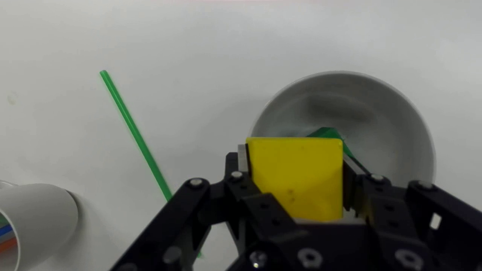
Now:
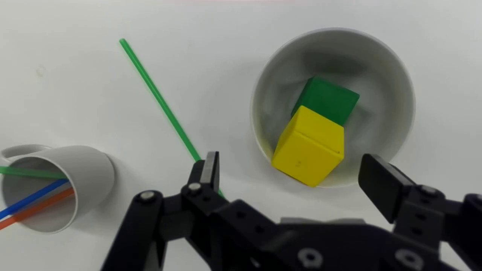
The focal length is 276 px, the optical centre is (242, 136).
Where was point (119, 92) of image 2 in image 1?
[93, 127]
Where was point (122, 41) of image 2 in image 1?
[103, 73]
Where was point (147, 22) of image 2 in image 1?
[130, 56]
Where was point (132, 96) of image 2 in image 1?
[106, 132]
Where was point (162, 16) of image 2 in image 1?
[145, 50]
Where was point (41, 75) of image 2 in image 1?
[11, 103]
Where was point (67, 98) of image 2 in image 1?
[36, 129]
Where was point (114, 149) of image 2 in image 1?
[81, 189]
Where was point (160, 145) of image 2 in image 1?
[132, 188]
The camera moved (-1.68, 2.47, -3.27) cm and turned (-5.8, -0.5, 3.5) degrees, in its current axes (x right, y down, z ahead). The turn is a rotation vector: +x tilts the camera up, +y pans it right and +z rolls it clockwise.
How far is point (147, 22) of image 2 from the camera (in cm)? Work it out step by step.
Same point in image 1: (130, 56)
Lens distortion: small
Without the rotation = (130, 56) rotated by (5.8, 0.5, -3.5) degrees = (123, 32)
Disparity in x = 123 − 147 = -24 px
Pixels from centre = 123 − 242 = -119 px
Depth = (focal length × move right − pixels from centre × move ahead) ÷ disparity = (276 × (-1.68) − (-119) × (-3.27)) ÷ (-24) = (-463.68 − 389.13) ÷ (-24) = -852.81 ÷ (-24) = 35.5 cm
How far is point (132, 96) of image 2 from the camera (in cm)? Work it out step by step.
Same point in image 1: (106, 132)
Lens distortion: small
Without the rotation = (106, 132) rotated by (5.8, 0.5, -3.5) degrees = (107, 112)
Disparity in x = 107 − 132 = -25 px
Pixels from centre = 107 − 242 = -135 px
Depth = (focal length × move right − pixels from centre × move ahead) ÷ disparity = (276 × (-1.68) − (-135) × (-3.27)) ÷ (-25) = (-463.68 − 441.45) ÷ (-25) = -905.13 ÷ (-25) = 36.2 cm
